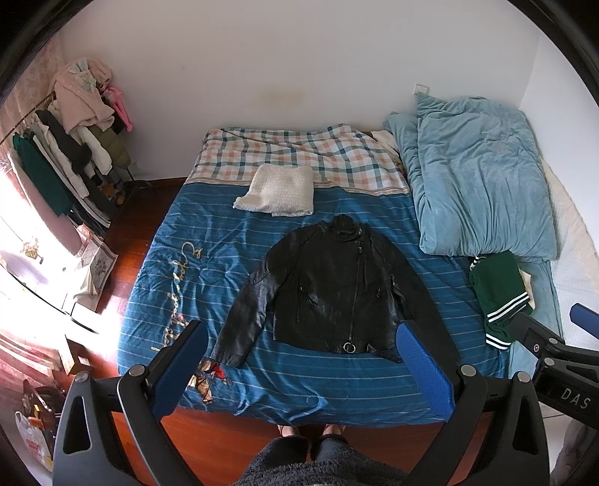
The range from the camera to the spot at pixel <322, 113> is 1.211 meters.
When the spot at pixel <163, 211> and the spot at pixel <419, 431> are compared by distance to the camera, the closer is the spot at pixel <419, 431>.
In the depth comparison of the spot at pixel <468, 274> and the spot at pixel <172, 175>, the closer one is the spot at pixel <468, 274>.
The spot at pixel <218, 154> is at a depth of 1.178 meters.
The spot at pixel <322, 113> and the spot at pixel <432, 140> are 0.667 meters apart.
